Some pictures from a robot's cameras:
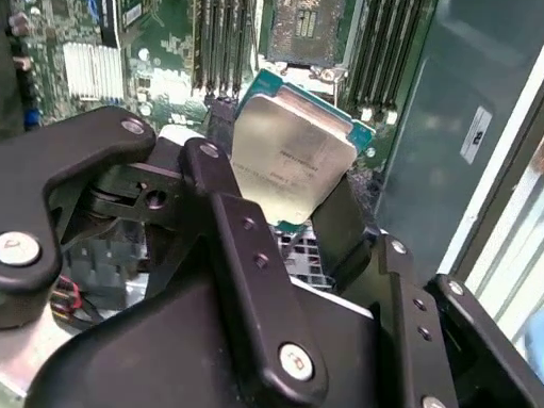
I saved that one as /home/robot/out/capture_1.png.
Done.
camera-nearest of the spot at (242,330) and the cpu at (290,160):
spot at (242,330)
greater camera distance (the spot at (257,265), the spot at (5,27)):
spot at (5,27)
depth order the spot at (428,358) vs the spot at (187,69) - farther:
spot at (187,69)
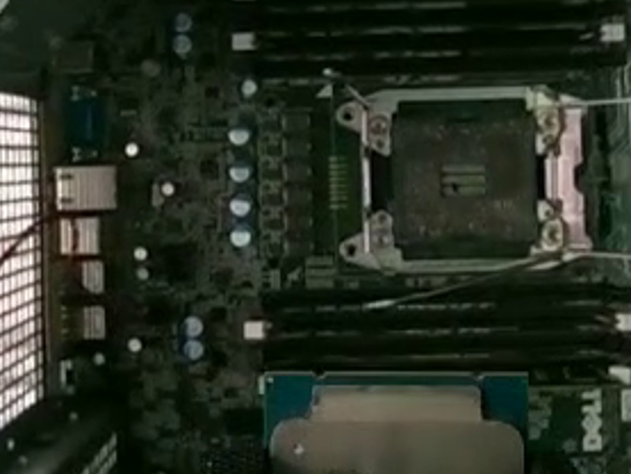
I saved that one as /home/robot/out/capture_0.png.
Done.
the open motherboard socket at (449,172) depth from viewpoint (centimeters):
37
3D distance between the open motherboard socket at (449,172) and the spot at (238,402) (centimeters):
13
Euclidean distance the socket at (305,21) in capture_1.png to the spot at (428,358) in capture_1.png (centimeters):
28
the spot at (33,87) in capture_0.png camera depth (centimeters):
33
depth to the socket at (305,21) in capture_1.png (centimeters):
31
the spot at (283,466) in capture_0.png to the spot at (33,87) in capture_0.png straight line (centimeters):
22
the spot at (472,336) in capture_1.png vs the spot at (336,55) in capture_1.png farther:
spot at (336,55) in capture_1.png
